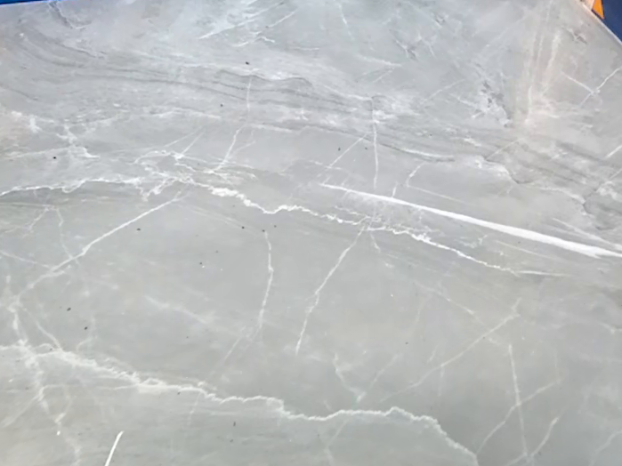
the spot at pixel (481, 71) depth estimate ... 12.8 in
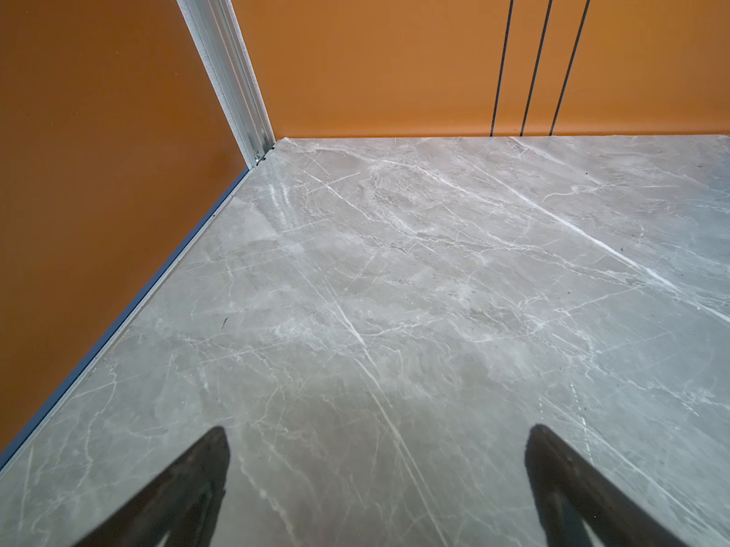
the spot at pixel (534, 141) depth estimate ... 13.6 in
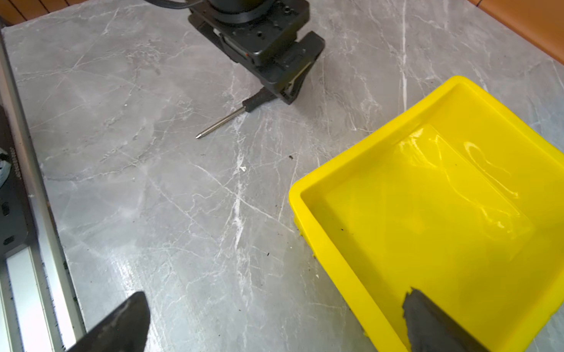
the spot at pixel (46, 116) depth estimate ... 12.7 in
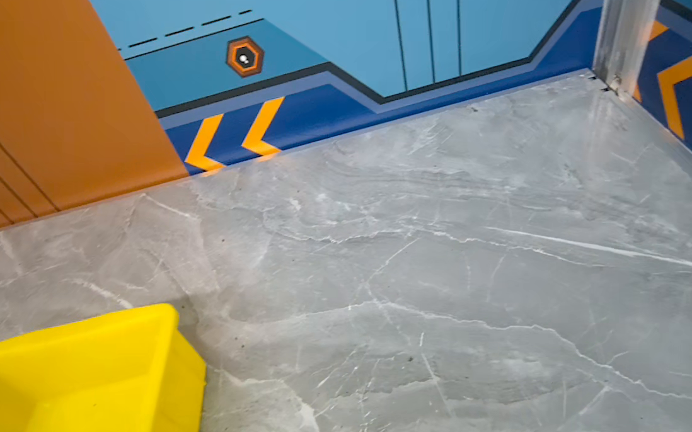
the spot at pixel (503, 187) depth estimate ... 17.1 in
